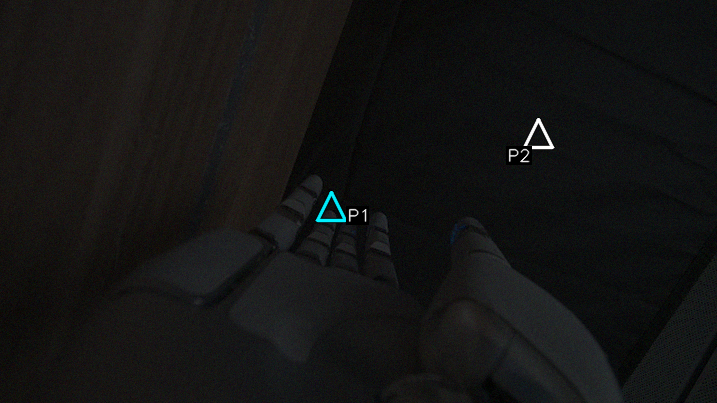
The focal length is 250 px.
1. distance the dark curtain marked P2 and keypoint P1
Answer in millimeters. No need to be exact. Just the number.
407
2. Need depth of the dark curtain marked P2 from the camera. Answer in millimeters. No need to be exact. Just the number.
461
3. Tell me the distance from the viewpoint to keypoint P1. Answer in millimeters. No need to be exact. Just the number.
482
